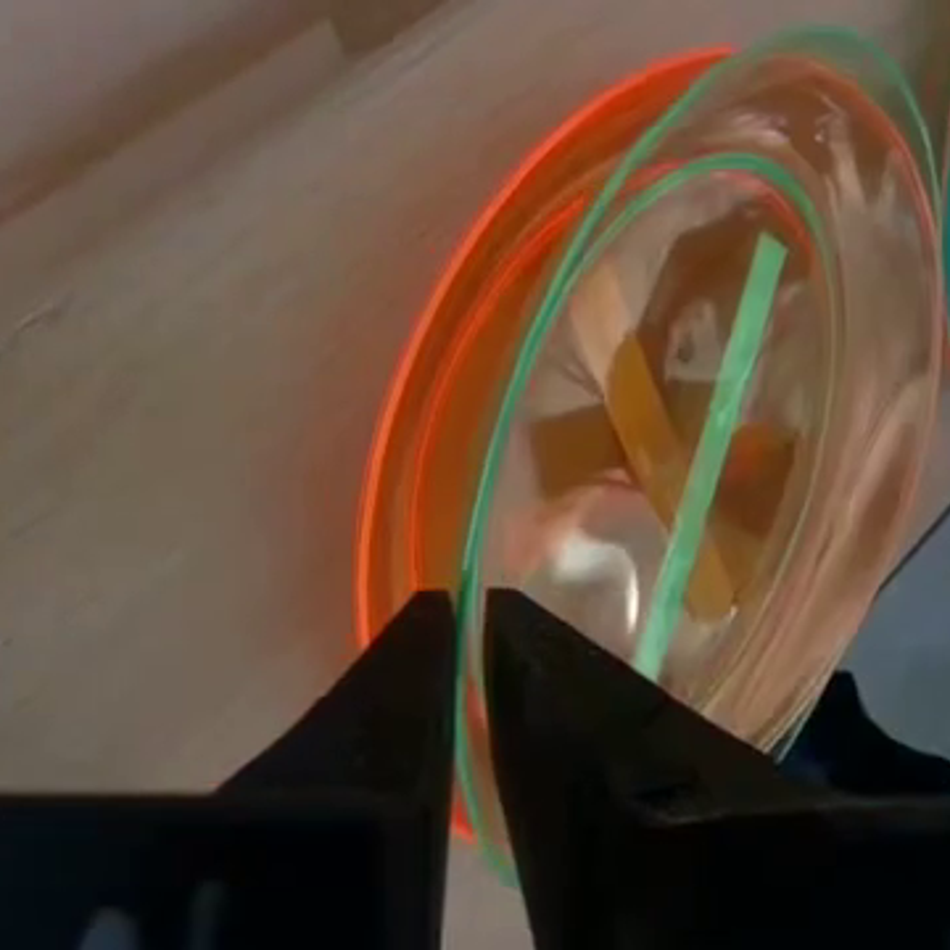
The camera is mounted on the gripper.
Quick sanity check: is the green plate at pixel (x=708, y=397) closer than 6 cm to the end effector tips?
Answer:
no
